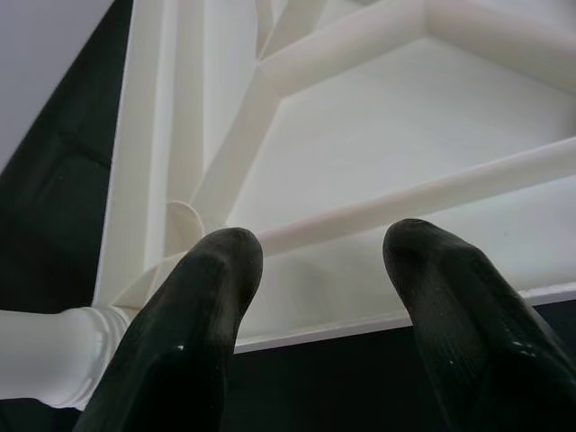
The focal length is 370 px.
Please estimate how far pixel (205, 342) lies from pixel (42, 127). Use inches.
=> 15.5 inches
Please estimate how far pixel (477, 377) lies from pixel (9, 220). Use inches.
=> 15.6 inches
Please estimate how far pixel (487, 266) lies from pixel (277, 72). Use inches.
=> 6.0 inches
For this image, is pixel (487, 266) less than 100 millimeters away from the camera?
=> yes
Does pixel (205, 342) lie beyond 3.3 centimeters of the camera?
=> yes
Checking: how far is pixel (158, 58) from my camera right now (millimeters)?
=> 237 millimeters
